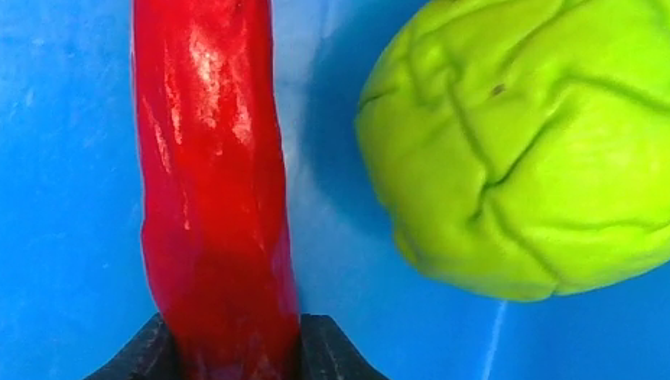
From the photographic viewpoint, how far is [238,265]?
0.114m

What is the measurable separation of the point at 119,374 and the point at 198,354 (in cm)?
2.4

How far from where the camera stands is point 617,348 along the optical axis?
5.86 inches

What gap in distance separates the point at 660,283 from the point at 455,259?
0.186 ft

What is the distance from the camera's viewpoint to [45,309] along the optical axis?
13.9 centimetres

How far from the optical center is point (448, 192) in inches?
4.28

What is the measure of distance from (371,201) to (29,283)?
0.084 m

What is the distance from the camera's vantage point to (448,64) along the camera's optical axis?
0.364 ft

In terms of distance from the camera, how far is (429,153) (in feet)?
0.361

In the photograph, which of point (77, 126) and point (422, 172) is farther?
point (77, 126)

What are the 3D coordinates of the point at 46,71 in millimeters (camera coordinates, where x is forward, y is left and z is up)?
(131, 62, 25)

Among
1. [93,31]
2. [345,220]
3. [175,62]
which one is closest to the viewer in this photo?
[175,62]

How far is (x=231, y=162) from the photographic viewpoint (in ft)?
0.357

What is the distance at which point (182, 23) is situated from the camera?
0.339ft

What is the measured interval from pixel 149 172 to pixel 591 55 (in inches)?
2.96

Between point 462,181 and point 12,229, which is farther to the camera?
point 12,229

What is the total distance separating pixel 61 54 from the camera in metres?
0.131

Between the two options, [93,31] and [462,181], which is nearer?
[462,181]

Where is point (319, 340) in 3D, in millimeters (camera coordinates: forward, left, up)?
(118, 3, -29)

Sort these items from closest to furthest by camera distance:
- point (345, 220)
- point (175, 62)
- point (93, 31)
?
point (175, 62), point (93, 31), point (345, 220)

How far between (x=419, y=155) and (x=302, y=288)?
0.060 meters

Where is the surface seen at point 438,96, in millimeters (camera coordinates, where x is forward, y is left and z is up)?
(111, -17, 16)

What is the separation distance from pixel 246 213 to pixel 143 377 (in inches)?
1.33
